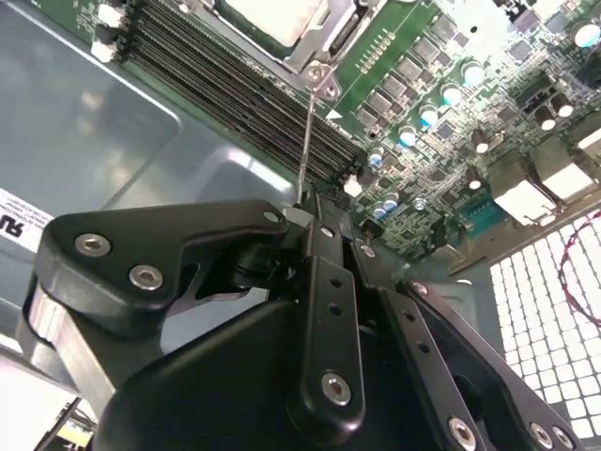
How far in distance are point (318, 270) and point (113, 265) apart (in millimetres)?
46

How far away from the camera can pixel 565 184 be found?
0.535 ft

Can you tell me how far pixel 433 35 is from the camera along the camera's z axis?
0.16 m

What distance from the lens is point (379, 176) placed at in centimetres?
21.6

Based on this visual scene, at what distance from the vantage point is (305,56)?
175mm

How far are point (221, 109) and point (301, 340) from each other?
170 mm

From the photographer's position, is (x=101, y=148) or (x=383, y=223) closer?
(x=101, y=148)

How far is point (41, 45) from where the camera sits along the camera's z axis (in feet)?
0.62

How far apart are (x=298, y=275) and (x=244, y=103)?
0.14 metres

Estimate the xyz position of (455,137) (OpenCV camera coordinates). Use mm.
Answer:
(80, -44, 190)

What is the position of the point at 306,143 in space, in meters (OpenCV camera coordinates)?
(0.004, -0.043, 0.202)

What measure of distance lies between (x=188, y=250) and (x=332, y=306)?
1.36 inches

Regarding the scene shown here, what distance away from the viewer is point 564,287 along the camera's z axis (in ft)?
0.50

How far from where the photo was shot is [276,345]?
0.243ft

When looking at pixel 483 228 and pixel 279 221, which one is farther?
pixel 483 228

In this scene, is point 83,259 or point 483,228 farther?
point 483,228

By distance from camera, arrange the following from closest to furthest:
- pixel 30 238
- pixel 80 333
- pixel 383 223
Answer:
pixel 80 333, pixel 30 238, pixel 383 223

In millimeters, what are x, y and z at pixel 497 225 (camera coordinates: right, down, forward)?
(108, 1, 202)

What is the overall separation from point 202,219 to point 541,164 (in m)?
0.16

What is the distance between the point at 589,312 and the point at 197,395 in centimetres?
14.8

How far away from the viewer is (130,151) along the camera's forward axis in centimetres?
18.3

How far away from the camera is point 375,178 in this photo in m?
0.20

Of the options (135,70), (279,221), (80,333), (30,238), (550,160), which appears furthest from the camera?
(135,70)
